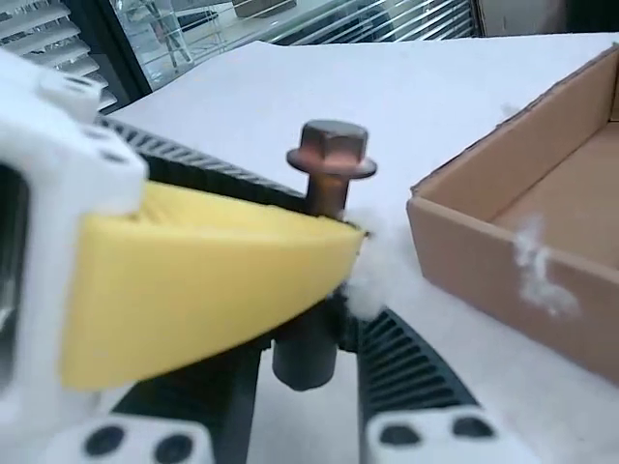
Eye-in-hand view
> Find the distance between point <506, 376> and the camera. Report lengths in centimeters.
Around 14.7 centimeters.
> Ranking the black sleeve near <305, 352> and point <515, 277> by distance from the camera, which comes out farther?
Point <515, 277>, I'd say.
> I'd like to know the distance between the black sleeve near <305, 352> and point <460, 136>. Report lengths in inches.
I get 9.1 inches.
